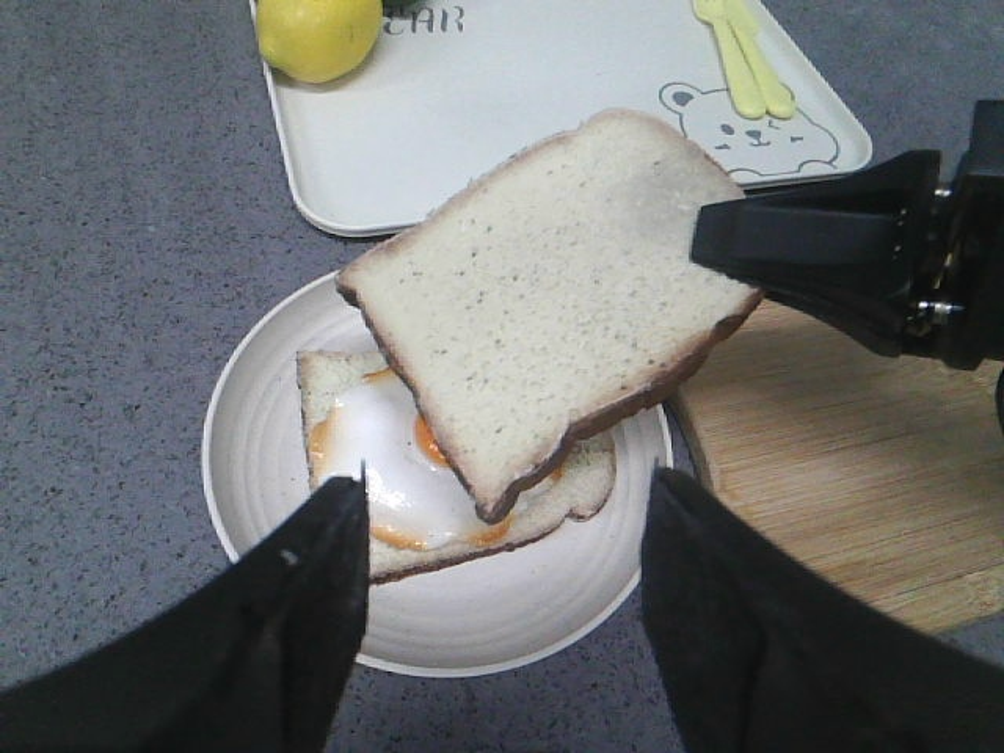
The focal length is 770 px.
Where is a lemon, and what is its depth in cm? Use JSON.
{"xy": [316, 40], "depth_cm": 44.2}
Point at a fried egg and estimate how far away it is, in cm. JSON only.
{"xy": [374, 430], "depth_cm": 32.4}
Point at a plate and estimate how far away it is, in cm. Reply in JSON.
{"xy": [496, 612], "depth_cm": 31.2}
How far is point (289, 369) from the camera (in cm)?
35.5
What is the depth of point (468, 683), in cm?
30.0
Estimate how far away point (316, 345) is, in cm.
36.1
